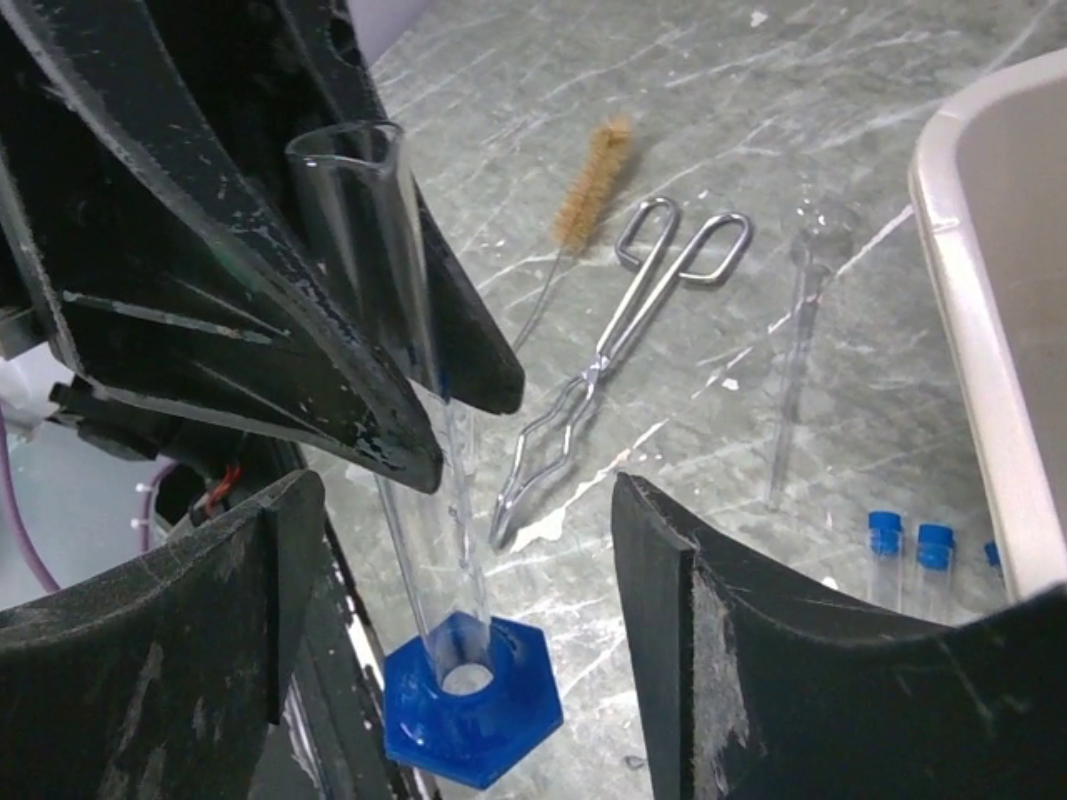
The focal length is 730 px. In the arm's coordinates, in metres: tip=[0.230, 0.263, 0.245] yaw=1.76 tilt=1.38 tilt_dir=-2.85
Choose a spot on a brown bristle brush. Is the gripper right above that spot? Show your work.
Brown bristle brush: at (592, 190)
Where the gripper would land: (467, 487)
Error right in the image ≈ -0.048 m (as if seen from straight overhead; perspective puts the point's pixel right of the landing spot)
Error up in the image ≈ 0.282 m
Image right, in the arm's axes = (cos(yaw), sin(yaw)) = (cos(1.76), sin(1.76)) = (-0.188, 0.982)
Image up, in the arm's axes = (-sin(yaw), cos(yaw)) = (-0.982, -0.188)
Move = error right × image right + error up × image up = -0.048 × (-0.188, 0.982) + 0.282 × (-0.982, -0.188) = (-0.268, -0.100) m
New position = tip + move = (0.230, 0.263) + (-0.268, -0.100) = (-0.038, 0.163) m
Length of the move = √((-0.268)² + (-0.100)²) = 0.286 m
Lined up (within 0.02 m)? 0.286 ≥ 0.02, so no
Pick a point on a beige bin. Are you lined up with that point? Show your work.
Beige bin: at (1049, 175)
Where the gripper would land: (467, 487)
Error right in the image ≈ 0.145 m
Error up in the image ≈ 0.120 m
Image right, in the arm's axes = (cos(yaw), sin(yaw)) = (cos(1.76), sin(1.76)) = (-0.188, 0.982)
Image up, in the arm's axes = (-sin(yaw), cos(yaw)) = (-0.982, -0.188)
Move = error right × image right + error up × image up = 0.145 × (-0.188, 0.982) + 0.120 × (-0.982, -0.188) = (-0.145, 0.120) m
New position = tip + move = (0.230, 0.263) + (-0.145, 0.120) = (0.085, 0.383) m
Length of the move = √((-0.145)² + 0.120²) = 0.188 m
Lined up (within 0.02 m)? 0.188 ≥ 0.02, so no
